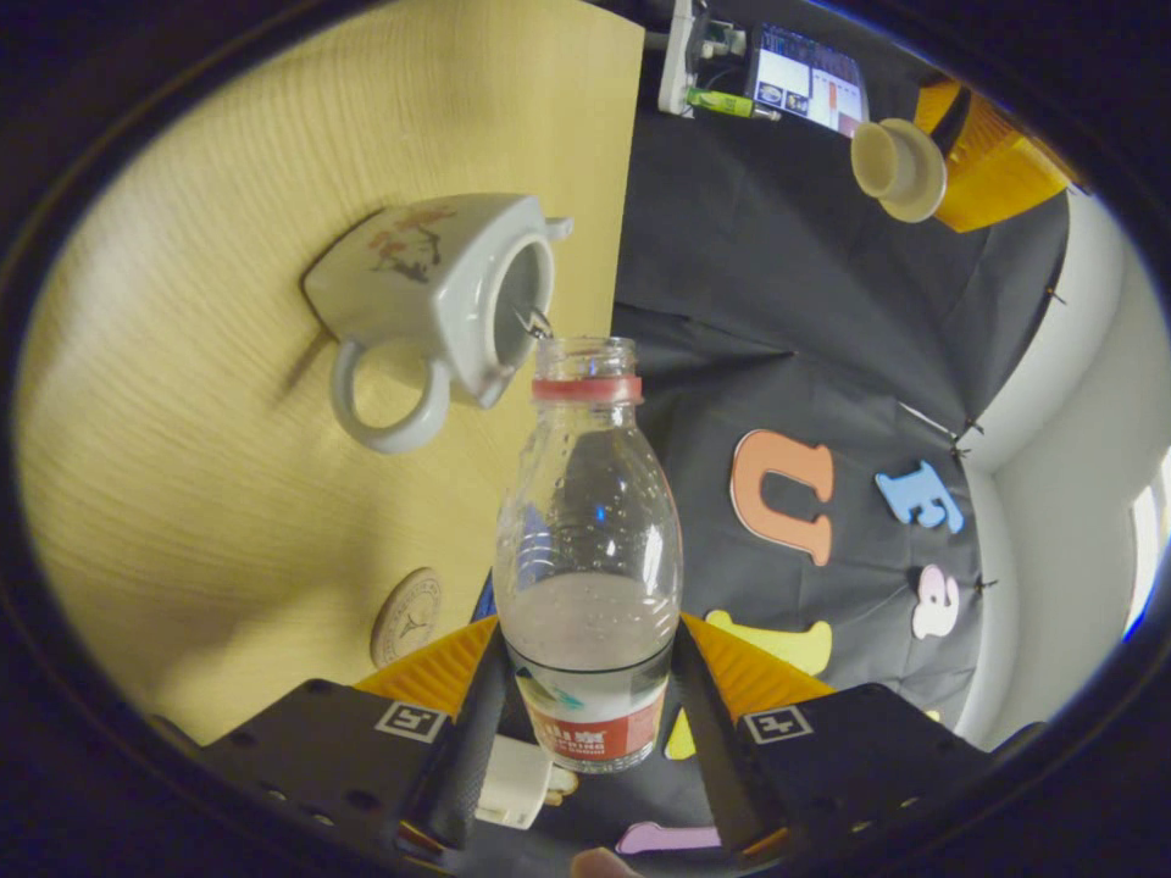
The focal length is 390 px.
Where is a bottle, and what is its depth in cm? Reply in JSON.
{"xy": [586, 574], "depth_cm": 10.0}
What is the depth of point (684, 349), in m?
1.01
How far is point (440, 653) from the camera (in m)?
0.10
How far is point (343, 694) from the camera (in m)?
0.06
